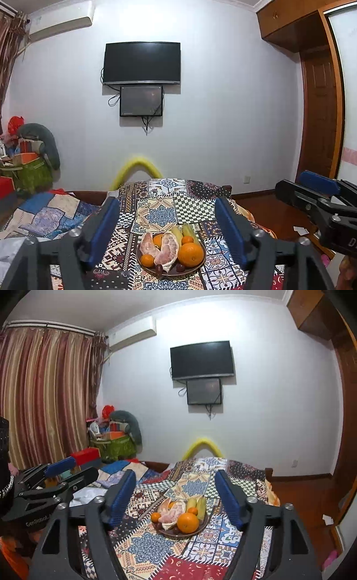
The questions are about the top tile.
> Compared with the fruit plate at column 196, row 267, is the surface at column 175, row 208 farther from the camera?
yes
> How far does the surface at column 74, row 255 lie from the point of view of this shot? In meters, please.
0.059m
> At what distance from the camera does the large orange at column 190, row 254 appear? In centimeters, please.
34.2cm
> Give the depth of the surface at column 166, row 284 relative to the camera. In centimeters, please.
29.3cm
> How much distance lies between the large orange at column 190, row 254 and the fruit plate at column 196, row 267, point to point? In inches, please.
1.8in
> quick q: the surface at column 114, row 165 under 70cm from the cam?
no
